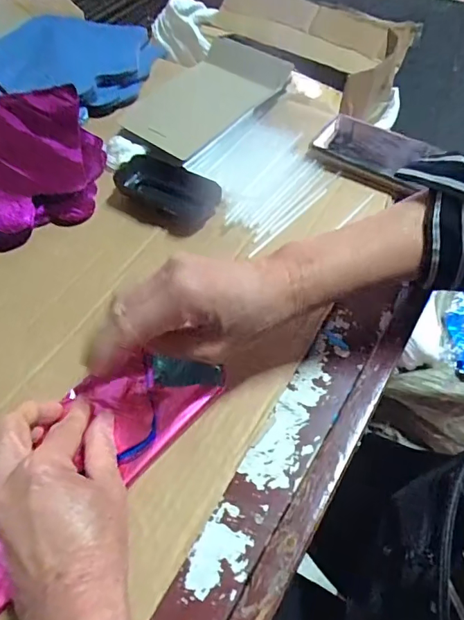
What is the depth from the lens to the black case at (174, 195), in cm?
47.7
